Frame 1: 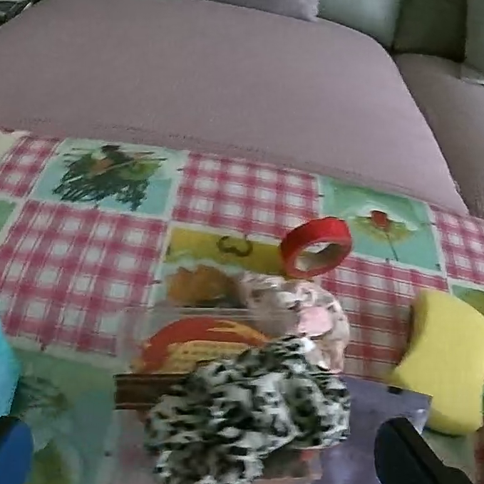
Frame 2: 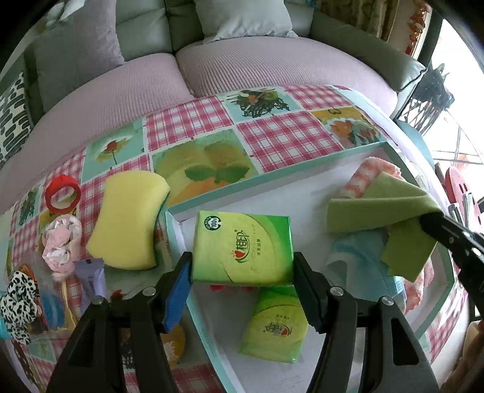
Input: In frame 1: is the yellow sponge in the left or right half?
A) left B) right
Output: B
